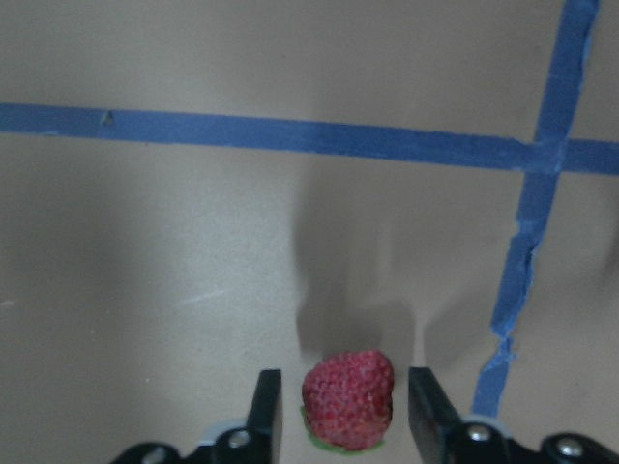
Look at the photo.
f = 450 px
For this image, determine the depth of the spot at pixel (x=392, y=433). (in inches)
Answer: 6.9 in
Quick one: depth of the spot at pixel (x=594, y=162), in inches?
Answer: 5.2 in
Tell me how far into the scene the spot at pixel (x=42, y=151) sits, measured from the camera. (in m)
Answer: 0.153 m
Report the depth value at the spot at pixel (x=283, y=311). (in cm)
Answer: 16.3 cm
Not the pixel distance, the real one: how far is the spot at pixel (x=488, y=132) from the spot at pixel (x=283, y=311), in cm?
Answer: 9.0 cm
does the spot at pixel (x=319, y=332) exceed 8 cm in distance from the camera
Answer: Yes
